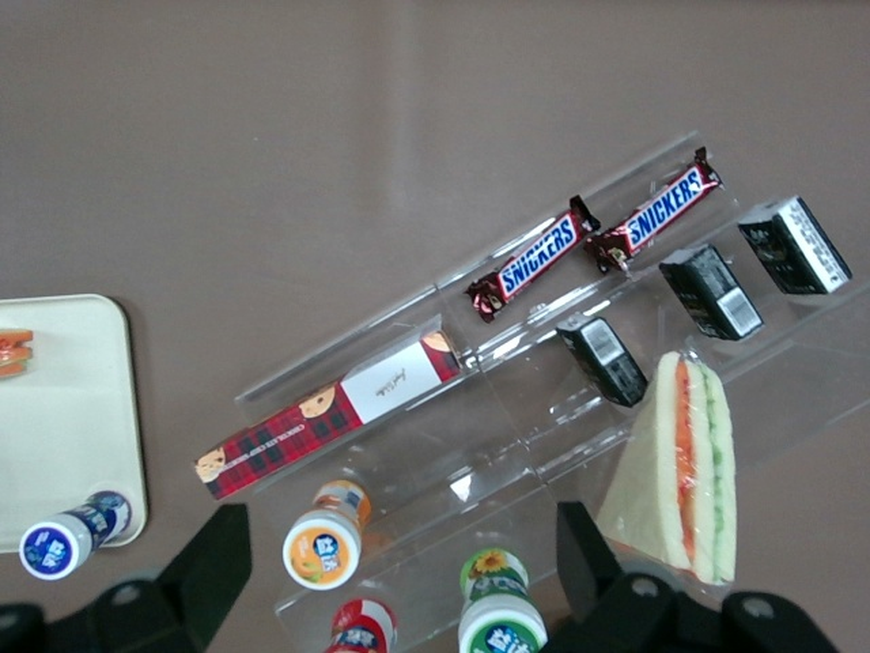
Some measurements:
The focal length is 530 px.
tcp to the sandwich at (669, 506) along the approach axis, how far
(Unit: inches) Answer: Around 5.5 inches
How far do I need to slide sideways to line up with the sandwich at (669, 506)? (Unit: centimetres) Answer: 14.1 centimetres right
